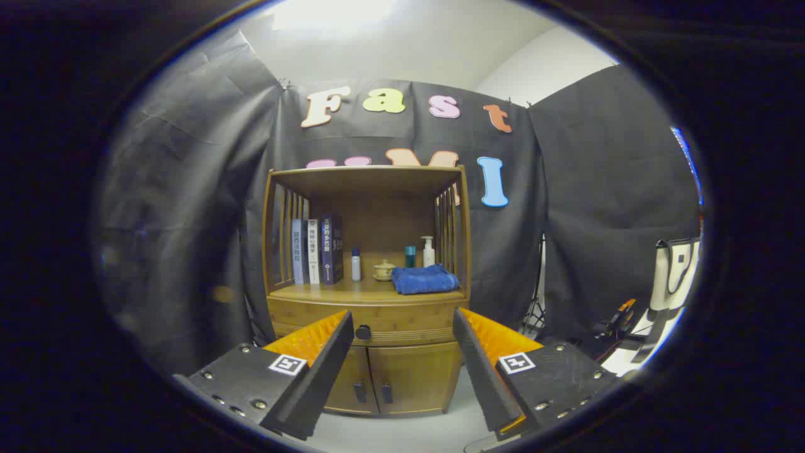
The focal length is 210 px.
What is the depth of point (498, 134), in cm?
106.2
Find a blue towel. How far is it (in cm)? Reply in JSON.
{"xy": [417, 280], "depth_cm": 55.3}
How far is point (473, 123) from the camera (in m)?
1.046
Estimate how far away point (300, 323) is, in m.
0.444
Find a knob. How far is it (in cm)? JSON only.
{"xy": [361, 332], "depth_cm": 43.0}
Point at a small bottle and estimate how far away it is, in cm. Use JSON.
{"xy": [356, 253], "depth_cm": 75.7}
